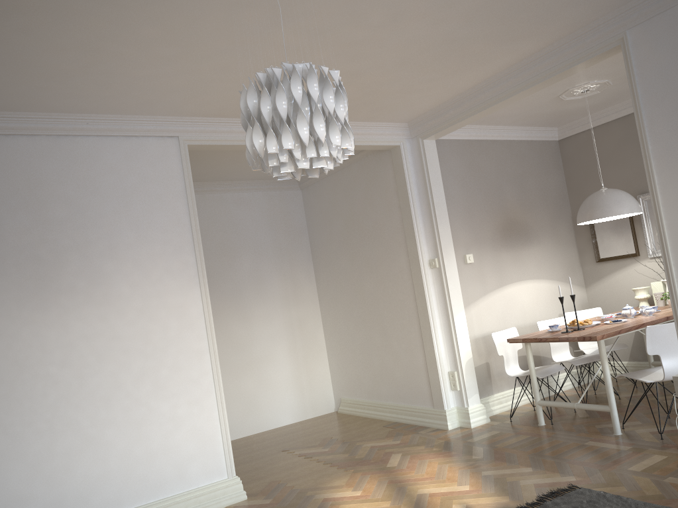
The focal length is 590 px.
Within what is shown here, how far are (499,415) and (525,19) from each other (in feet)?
11.4

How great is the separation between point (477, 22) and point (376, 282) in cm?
301

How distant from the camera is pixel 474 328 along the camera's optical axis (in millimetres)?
5569

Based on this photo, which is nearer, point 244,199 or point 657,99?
point 657,99

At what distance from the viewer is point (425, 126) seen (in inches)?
208

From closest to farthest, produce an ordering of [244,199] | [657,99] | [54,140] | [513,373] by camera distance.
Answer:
[657,99], [54,140], [513,373], [244,199]

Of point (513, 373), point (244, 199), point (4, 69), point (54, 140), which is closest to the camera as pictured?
point (4, 69)

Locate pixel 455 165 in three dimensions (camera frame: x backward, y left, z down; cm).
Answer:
(-575, -114, -86)

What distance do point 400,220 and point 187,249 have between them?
7.02 feet

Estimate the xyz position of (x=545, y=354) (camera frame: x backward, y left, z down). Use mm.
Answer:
(-6030, -2128, 1030)

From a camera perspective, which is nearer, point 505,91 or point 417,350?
point 505,91

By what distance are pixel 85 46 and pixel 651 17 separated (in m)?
3.22

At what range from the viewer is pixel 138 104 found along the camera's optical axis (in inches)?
154

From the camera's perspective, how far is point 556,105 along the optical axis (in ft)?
18.4

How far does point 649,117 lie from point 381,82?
5.77 ft

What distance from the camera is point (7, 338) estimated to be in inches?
141

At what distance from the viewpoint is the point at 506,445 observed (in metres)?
4.46

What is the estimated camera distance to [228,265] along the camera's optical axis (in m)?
6.49

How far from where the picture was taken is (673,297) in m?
3.57

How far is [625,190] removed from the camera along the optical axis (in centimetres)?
602

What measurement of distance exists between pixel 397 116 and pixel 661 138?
2.19m

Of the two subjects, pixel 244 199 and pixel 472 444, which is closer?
pixel 472 444

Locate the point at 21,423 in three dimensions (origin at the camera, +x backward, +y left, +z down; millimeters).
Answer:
(-3557, 1929, 1031)
